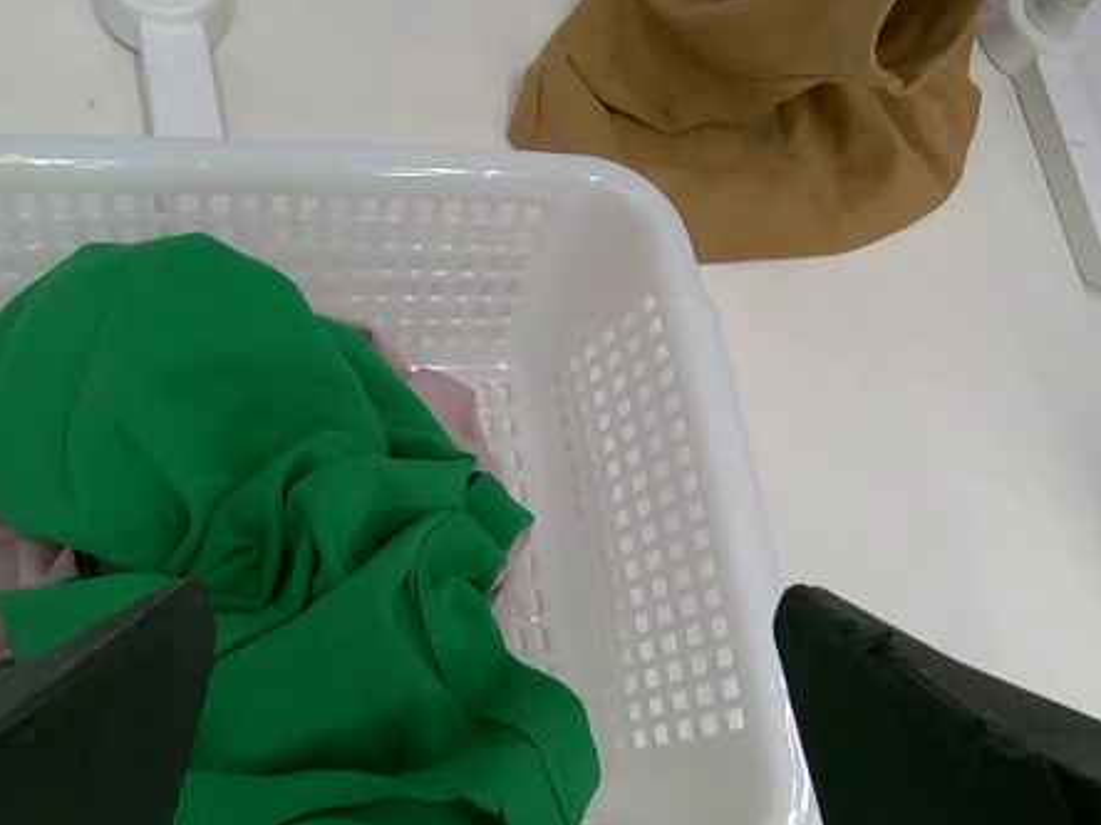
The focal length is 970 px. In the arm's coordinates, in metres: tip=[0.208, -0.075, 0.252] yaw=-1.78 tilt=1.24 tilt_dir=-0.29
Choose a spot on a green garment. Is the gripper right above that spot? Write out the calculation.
Green garment: pixel (154, 414)
Spot straight below the gripper: (395, 708)
Gap right in the image ≈ -0.075 m
Gap up in the image ≈ 0.082 m
Image right, in the arm's axes = (cos(yaw), sin(yaw)) = (cos(-1.78), sin(-1.78)) = (-0.208, -0.978)
Image up, in the arm's axes = (-sin(yaw), cos(yaw)) = (0.978, -0.208)
Move = gap right × image right + gap up × image up = -0.075 × (-0.208, -0.978) + 0.082 × (0.978, -0.208) = (0.096, 0.056) m
New position = tip + move = (0.208, -0.075) + (0.096, 0.056) = (0.304, -0.019) m
Distance to move = √(0.096² + 0.056²) = 0.111 m
Lined up (within 0.02 m)? 0.111 ≥ 0.02, so no
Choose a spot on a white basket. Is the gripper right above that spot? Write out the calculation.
White basket: pixel (524, 273)
Spot straight below the gripper: (395, 708)
Gap right in the image ≈ 0.050 m
Gap up in the image ≈ 0.183 m
Image right, in the arm's axes = (cos(yaw), sin(yaw)) = (cos(-1.78), sin(-1.78)) = (-0.208, -0.978)
Image up, in the arm's axes = (-sin(yaw), cos(yaw)) = (0.978, -0.208)
Move = gap right × image right + gap up × image up = 0.050 × (-0.208, -0.978) + 0.183 × (0.978, -0.208) = (0.169, -0.087) m
New position = tip + move = (0.208, -0.075) + (0.169, -0.087) = (0.377, -0.162) m
Distance to move = √(0.169² + (-0.087)²) = 0.190 m
Lined up (within 0.02 m)? 0.190 ≥ 0.02, so no
